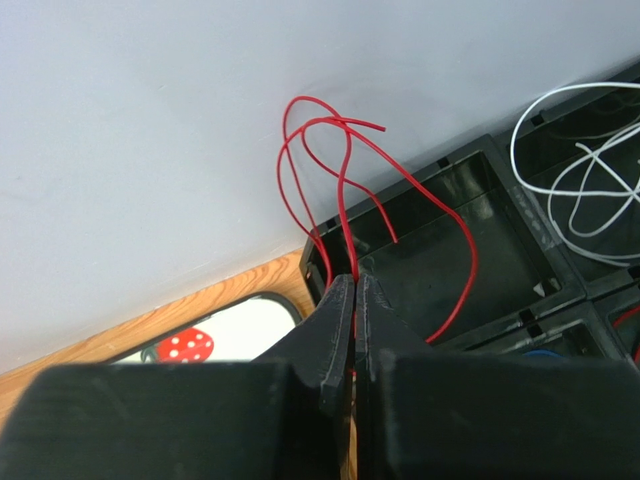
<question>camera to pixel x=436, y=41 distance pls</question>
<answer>about 20.8 centimetres</answer>
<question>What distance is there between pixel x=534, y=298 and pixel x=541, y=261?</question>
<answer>about 6.9 centimetres</answer>
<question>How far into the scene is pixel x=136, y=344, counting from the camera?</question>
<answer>about 45.7 centimetres</answer>
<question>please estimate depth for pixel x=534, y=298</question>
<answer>about 31.0 centimetres</answer>
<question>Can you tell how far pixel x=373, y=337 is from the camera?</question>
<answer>about 9.1 centimetres</answer>
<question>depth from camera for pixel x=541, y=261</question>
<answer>about 25.4 centimetres</answer>
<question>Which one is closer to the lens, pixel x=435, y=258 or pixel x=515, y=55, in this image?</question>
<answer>pixel x=515, y=55</answer>
